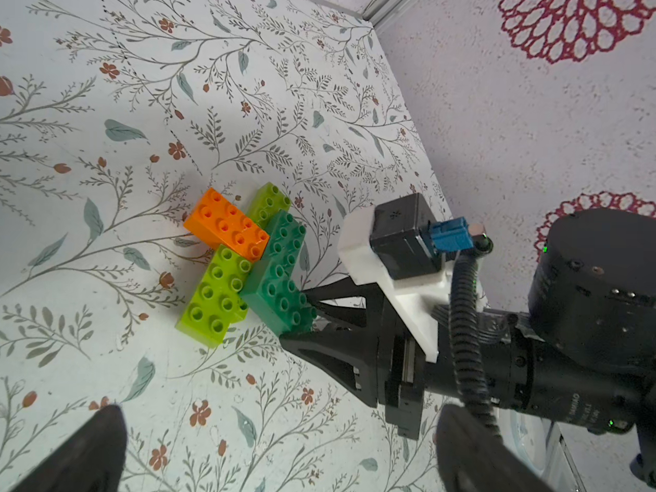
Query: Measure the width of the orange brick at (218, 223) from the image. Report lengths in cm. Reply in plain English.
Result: Somewhere near 3.5cm.
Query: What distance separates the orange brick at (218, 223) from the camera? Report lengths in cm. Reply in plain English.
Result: It's roughly 27.9cm from the lens.
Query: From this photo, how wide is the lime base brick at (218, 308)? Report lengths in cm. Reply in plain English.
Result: Around 4.2cm, I'd say.
